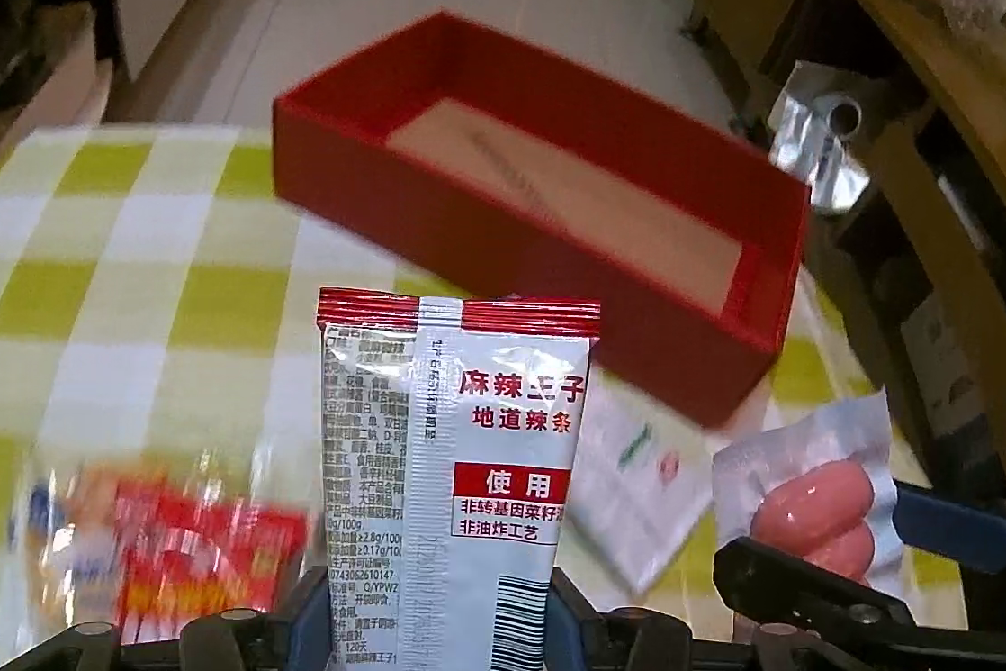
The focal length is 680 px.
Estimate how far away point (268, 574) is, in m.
0.233
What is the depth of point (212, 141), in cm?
39.4
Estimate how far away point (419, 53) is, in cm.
41.0
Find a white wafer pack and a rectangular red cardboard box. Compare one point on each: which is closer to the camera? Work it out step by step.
White wafer pack: pixel (449, 403), depth ~ 13.4 cm
Rectangular red cardboard box: pixel (339, 164), depth ~ 32.9 cm
Compare the depths: 13.4 < 32.9
Answer: white wafer pack
